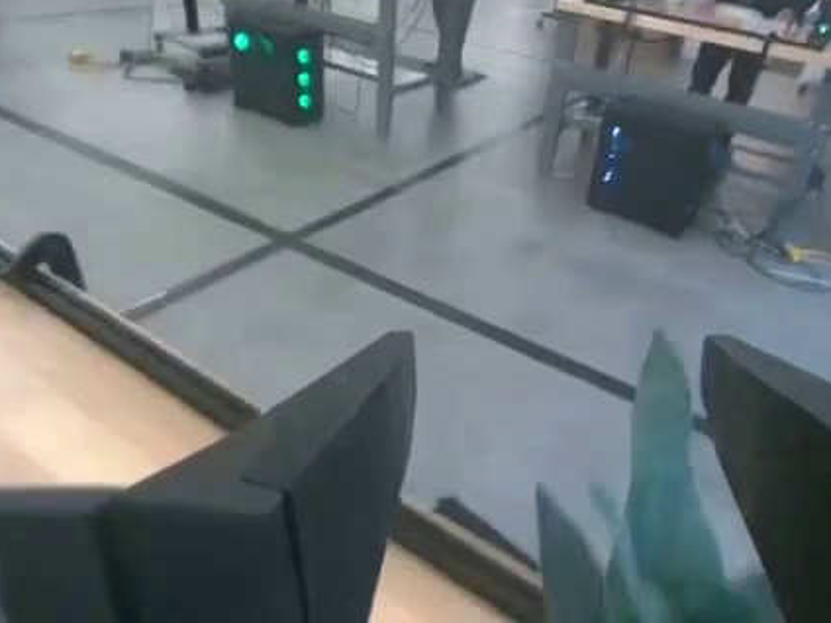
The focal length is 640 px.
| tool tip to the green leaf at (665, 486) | 169 millimeters. |
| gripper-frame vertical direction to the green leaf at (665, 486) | Down. |
